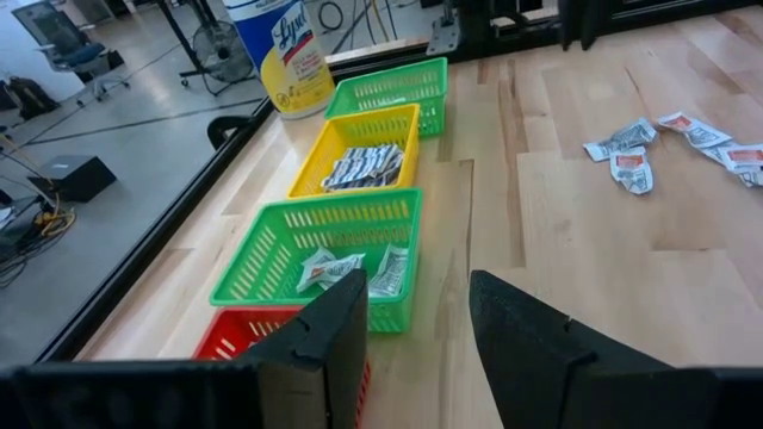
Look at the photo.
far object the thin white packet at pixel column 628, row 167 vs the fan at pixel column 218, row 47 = The fan
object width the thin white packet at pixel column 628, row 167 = 3.2 cm
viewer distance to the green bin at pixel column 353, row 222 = 35.0 cm
